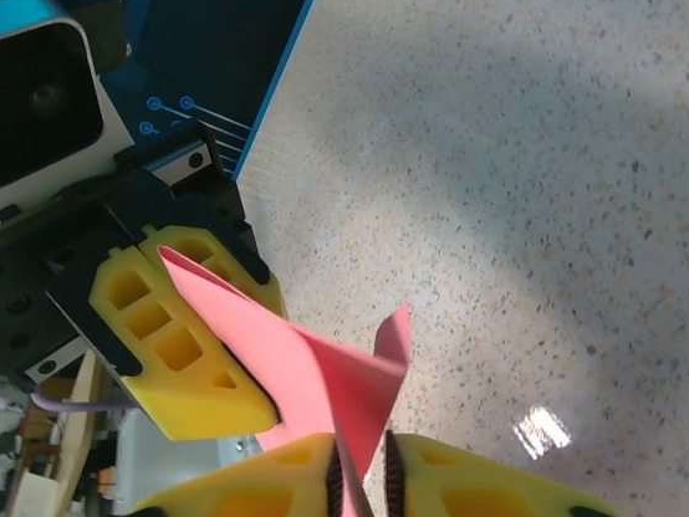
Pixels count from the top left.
How far off is point x=82, y=81 from whoever took this picture? Answer in cm.
=> 12.5
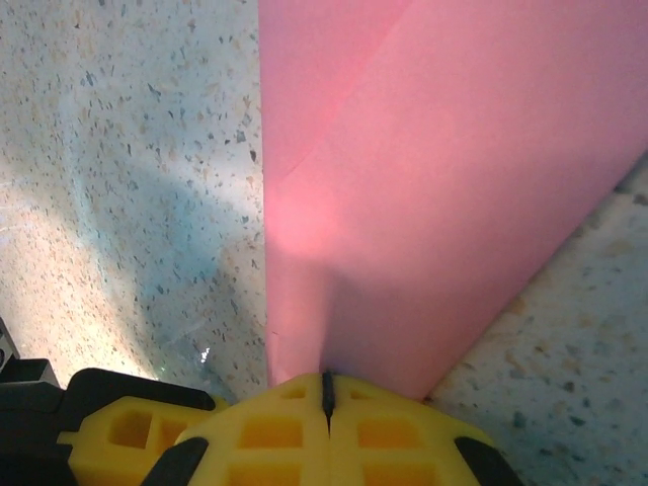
How far off is point x=187, y=183 from whoever took this picture? Answer in cm.
=> 11.1
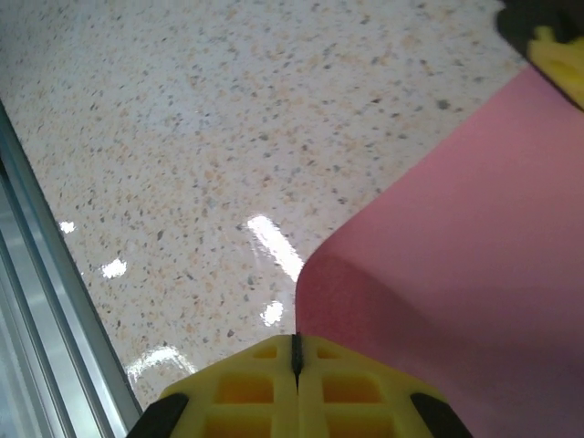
How far off is point x=333, y=316 from whoever took this picture? Answer in cm.
=> 12.9
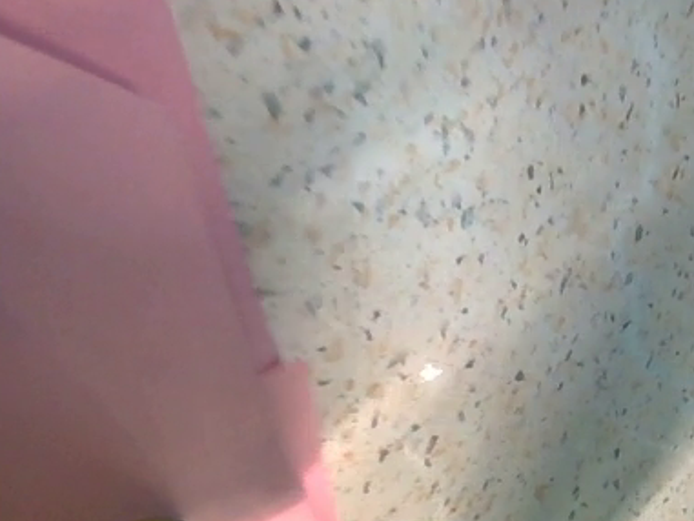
How far off is point x=469, y=148 from whoever took this picture? Answer in cm.
=> 11.6
